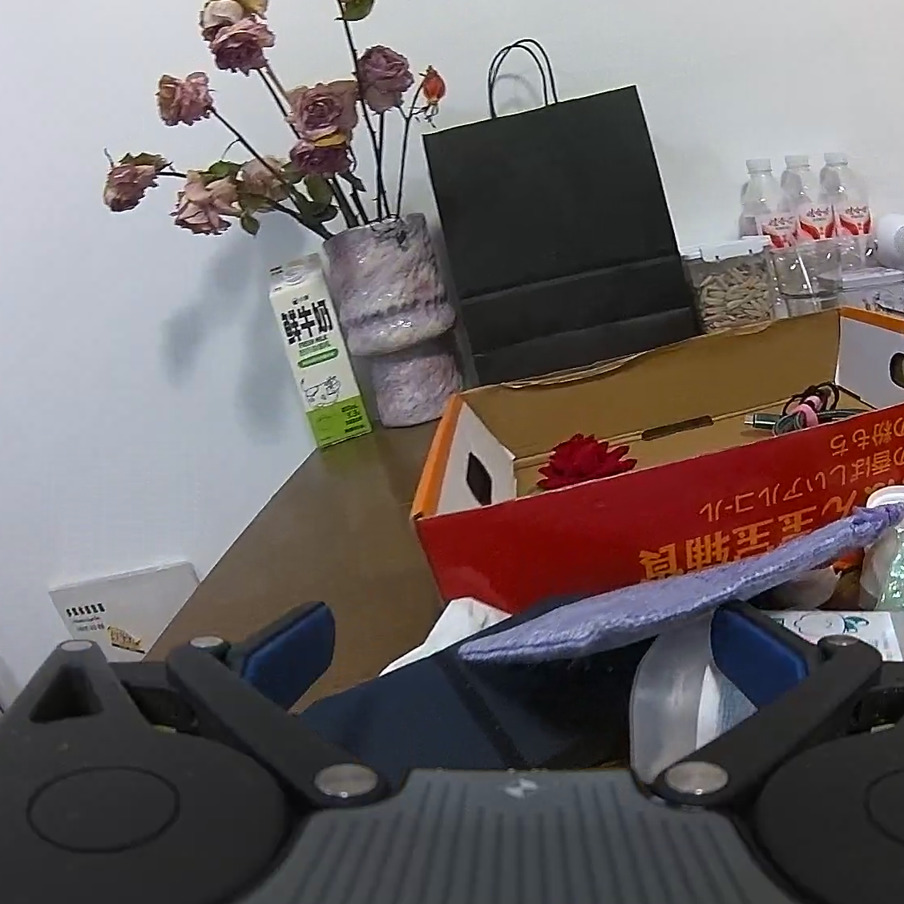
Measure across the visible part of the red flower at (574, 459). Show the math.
True span ≈ 6.1 cm
Opposite edges: (539, 469), (627, 446)
Span in the image = √((627 - 539)² + (469 - 446)²) = 91 px
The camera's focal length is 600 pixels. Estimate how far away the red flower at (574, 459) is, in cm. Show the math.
Distance = focal length × true span / span in the image = 600 × 6.1 / 91 = 40.2 cm
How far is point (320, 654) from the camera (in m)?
0.133
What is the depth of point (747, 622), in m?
0.122
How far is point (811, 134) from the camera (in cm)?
68.4
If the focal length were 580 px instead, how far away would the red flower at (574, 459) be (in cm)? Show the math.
Distance = focal length × true span / span in the image = 580 × 6.1 / 91 = 38.9 cm
